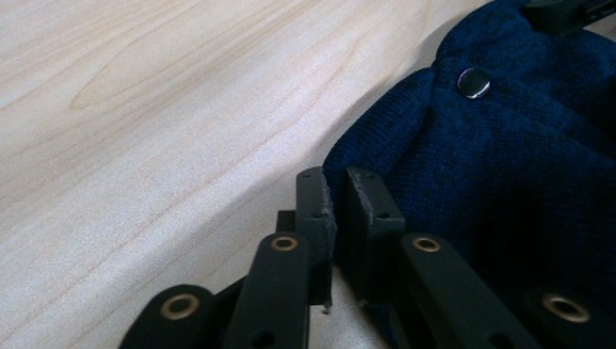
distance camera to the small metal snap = 10.4 centimeters
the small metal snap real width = 1.1 centimeters
